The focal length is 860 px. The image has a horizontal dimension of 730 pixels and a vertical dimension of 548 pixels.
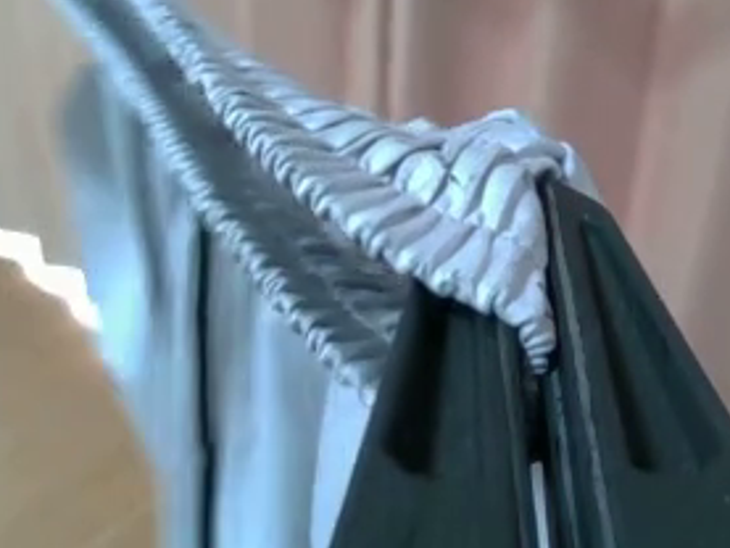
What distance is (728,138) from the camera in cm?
73.6

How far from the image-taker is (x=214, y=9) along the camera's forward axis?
97.8 centimetres

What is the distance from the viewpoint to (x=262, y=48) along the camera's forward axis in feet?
3.062

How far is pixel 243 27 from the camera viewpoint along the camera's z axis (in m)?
0.931

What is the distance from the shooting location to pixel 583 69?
762mm

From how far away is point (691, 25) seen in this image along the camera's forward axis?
710 millimetres
